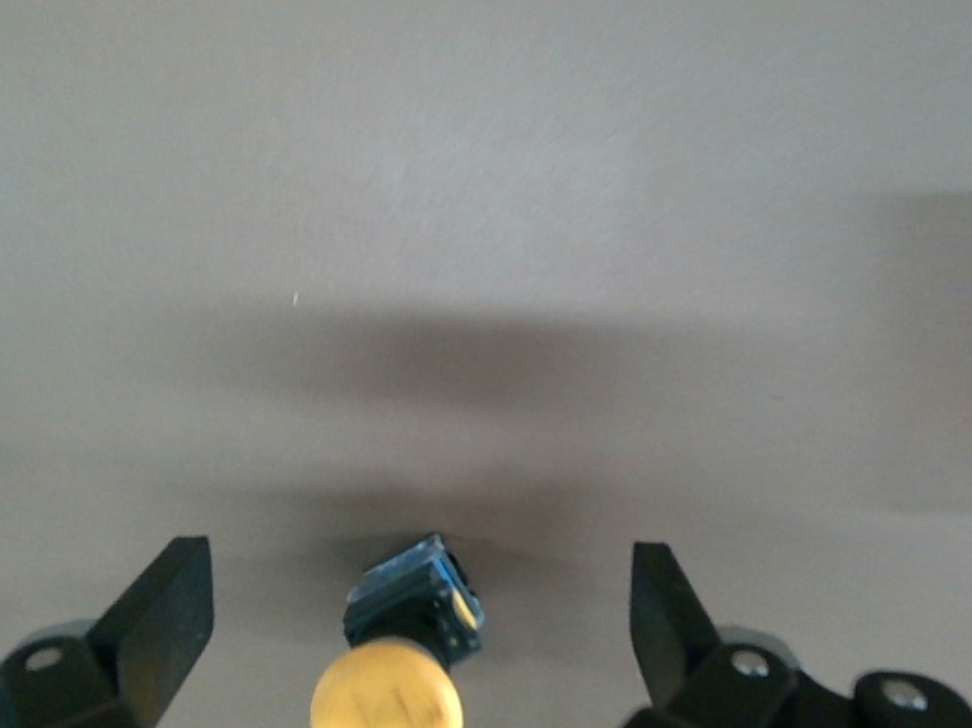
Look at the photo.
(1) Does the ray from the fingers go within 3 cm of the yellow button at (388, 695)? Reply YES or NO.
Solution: NO
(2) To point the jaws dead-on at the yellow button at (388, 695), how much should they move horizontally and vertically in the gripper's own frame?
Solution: left: 11 mm, down: 40 mm
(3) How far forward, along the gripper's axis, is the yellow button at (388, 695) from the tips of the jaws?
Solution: about 9 mm
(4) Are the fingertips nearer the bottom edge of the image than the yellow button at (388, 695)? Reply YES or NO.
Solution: NO
